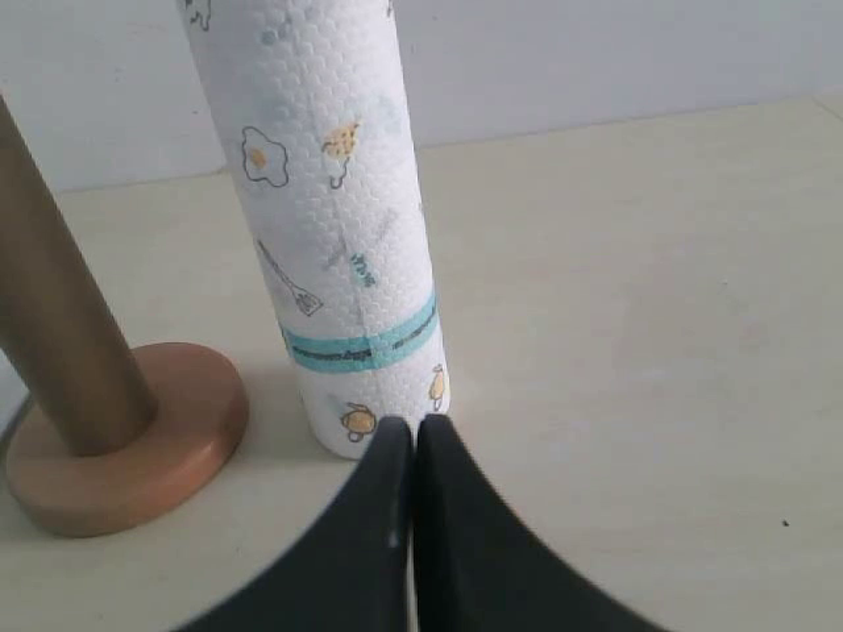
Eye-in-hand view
Is the tube @ <53, 329> further left than the gripper is?
Options: No | Yes
Answer:
Yes
Is the paper towel roll @ <329, 199> further left than the gripper is?
Options: Yes | No
Answer:
Yes
What advance is still needed to bring the fingertips level with the tube @ <53, 329>?
Options: 185 millimetres | 123 millimetres
Answer:
185 millimetres
What's the z-distance of the paper towel roll @ <329, 199> from the camera?
Options: 625 millimetres | 405 millimetres | 263 millimetres | 170 millimetres
Answer:
263 millimetres
Find the gripper-frame vertical offset from the pointing axis to the paper towel roll @ <329, 199>. Use mm. Roughly is fine.
Answer:
up by 14 millimetres
